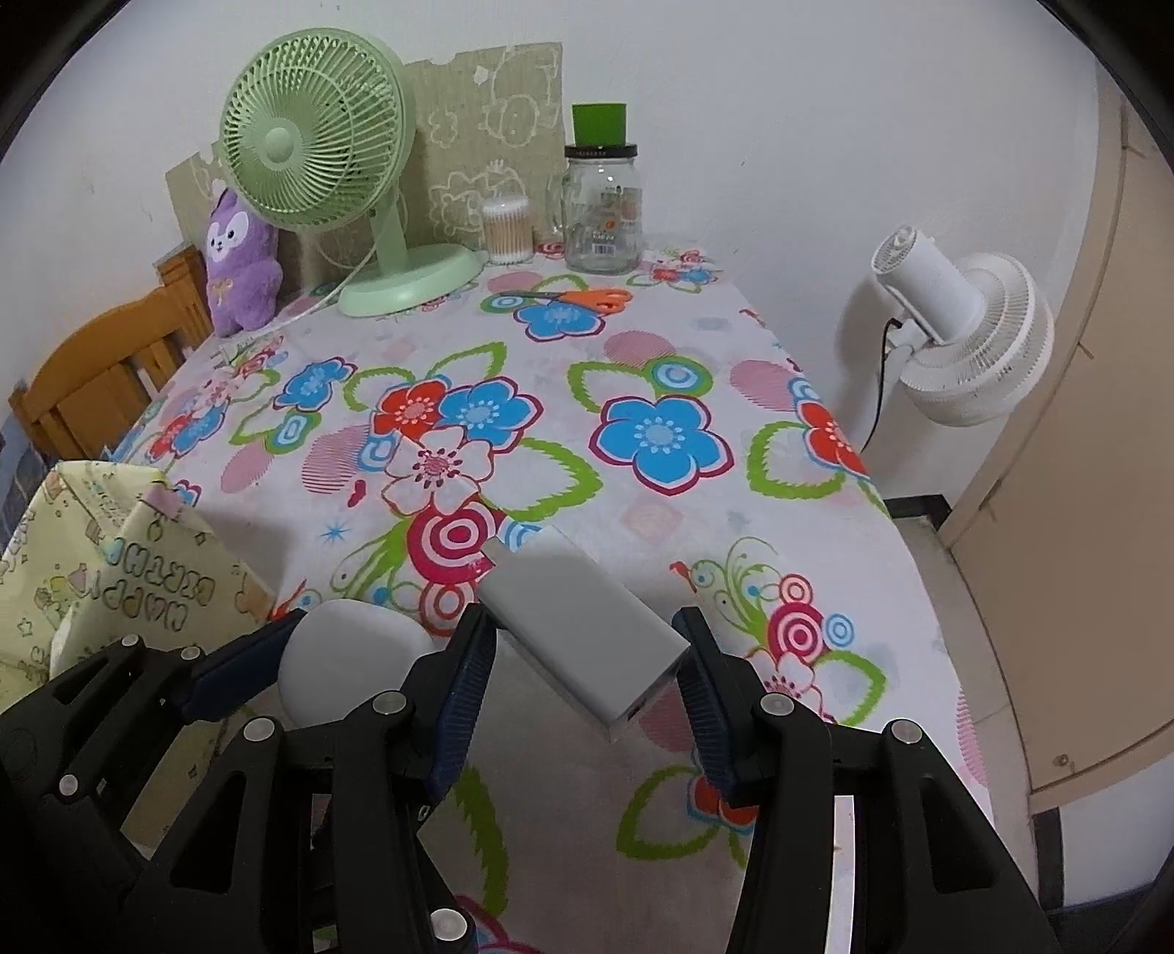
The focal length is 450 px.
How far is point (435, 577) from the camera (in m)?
0.201
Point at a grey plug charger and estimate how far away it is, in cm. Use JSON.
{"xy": [582, 643], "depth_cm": 9.1}
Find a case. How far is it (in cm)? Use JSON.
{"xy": [352, 652], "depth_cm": 11.3}
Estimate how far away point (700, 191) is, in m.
0.473
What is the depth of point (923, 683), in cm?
15.0
